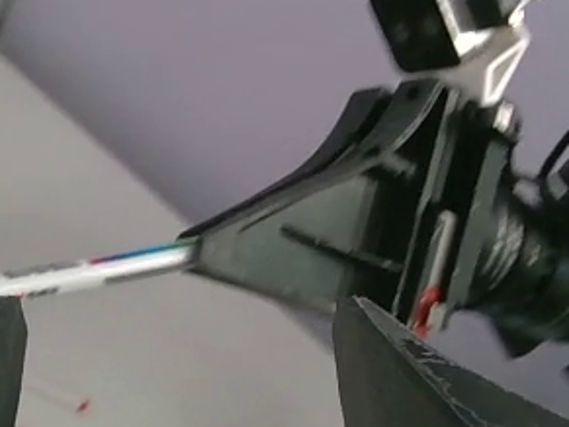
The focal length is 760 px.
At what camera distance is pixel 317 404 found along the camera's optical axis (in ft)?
2.512

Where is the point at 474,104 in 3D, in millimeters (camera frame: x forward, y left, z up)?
(306, -72, 42)

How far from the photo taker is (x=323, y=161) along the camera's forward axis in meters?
0.313

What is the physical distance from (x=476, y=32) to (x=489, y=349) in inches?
22.60

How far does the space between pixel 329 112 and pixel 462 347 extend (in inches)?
11.48

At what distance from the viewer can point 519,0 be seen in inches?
12.82

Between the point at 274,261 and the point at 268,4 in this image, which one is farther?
the point at 268,4

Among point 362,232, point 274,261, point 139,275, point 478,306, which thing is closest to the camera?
point 139,275

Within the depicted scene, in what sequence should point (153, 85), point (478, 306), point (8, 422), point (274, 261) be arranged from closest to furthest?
point (8, 422), point (274, 261), point (478, 306), point (153, 85)

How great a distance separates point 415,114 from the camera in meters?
0.296

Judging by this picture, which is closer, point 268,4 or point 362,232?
point 362,232

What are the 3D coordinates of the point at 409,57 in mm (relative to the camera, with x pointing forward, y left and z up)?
(350, -55, 69)

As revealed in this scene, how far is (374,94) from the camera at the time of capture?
33.1cm

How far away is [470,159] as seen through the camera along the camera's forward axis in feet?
0.993

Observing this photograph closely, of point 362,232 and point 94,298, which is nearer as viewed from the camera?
point 362,232

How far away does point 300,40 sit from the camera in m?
0.828

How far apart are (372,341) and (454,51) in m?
0.229

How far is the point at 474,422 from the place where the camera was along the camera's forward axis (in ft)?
0.296

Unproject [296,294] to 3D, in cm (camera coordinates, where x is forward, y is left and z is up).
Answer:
(28.1, -0.4, -3.0)

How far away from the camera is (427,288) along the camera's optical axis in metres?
0.290

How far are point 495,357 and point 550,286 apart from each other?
52.6 centimetres

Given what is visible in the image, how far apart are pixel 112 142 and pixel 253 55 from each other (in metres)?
0.230

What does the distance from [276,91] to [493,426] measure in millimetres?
783
